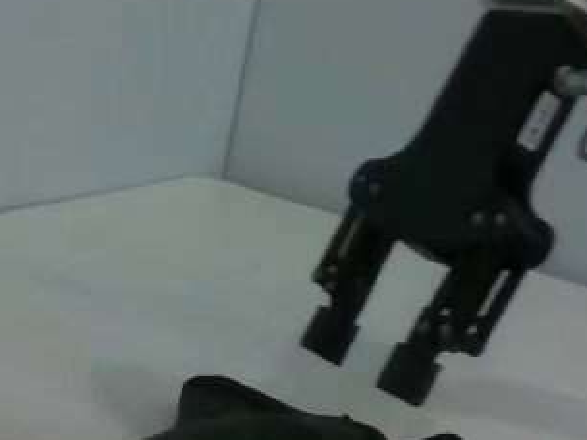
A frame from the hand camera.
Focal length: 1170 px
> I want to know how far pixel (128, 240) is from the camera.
~77.6 centimetres
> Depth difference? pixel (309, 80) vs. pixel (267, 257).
~20.0 centimetres
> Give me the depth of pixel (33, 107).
~77.0 centimetres
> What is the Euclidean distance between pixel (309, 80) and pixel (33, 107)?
~30.3 centimetres
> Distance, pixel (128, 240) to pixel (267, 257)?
~9.8 centimetres
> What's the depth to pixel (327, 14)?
~99.0 centimetres
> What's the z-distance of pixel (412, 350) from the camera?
~46.2 centimetres
